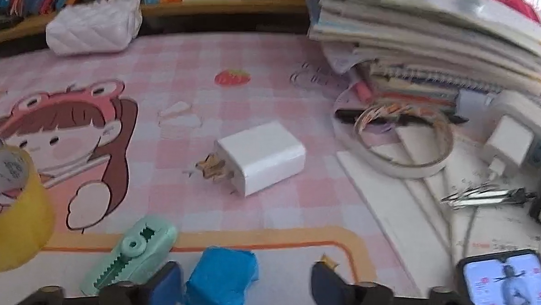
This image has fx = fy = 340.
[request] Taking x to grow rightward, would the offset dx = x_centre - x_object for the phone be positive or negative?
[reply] Negative.
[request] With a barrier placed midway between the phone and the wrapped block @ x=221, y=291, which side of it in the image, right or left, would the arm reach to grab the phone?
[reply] Right.
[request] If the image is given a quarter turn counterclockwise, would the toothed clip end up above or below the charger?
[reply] Below.
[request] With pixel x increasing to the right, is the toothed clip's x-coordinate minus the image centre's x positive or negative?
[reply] Negative.
